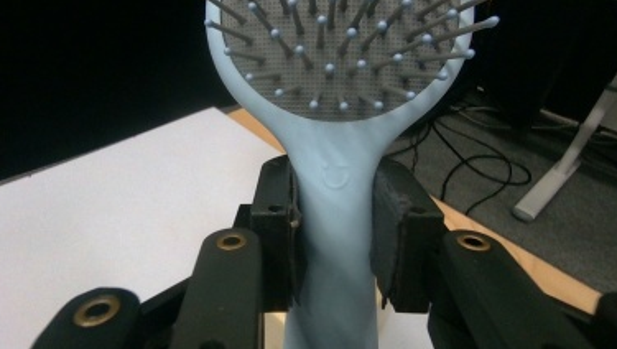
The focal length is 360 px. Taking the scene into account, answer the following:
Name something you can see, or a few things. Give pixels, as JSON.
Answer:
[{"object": "brush", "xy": [339, 94]}]

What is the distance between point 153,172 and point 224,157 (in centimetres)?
8.5

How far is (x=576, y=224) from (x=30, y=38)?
1.606m

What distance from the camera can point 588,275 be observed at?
3.697 feet

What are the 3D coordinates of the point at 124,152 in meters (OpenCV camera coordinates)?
(-0.234, -0.028, 0.443)

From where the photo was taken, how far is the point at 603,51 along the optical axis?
58.28 inches

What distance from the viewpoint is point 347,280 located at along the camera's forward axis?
8.5 cm

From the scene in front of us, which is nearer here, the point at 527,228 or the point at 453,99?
the point at 527,228

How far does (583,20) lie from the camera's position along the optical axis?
124.6cm

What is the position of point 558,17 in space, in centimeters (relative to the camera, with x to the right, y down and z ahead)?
(92.8, -58.5, 134.2)

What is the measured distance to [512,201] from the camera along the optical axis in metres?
1.362

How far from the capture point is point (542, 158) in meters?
1.575

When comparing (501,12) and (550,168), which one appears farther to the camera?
(501,12)

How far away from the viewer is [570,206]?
1.358 meters

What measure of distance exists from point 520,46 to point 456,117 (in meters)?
0.410

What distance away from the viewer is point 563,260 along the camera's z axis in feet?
3.821

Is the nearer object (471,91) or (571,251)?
(571,251)

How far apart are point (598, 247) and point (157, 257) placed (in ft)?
4.663
